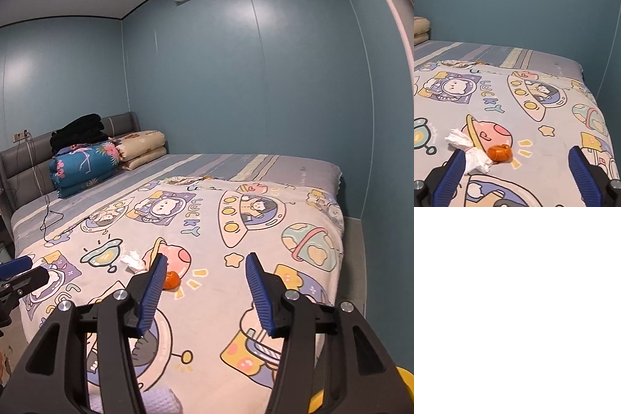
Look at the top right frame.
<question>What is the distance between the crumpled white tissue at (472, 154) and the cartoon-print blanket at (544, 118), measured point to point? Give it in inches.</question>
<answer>The distance from the crumpled white tissue at (472, 154) to the cartoon-print blanket at (544, 118) is 11 in.</answer>
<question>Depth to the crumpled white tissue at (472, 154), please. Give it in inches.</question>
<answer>In camera coordinates, the crumpled white tissue at (472, 154) has a depth of 16 in.</answer>
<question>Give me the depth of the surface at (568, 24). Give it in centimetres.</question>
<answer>The range from the camera to the surface at (568, 24) is 148 cm.</answer>
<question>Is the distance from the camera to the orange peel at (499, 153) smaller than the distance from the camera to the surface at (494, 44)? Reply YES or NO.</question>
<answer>YES.</answer>
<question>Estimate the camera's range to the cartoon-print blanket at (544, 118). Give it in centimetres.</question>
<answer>The camera sees the cartoon-print blanket at (544, 118) at a depth of 57 cm.</answer>
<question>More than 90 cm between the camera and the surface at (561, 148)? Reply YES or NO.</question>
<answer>NO.</answer>
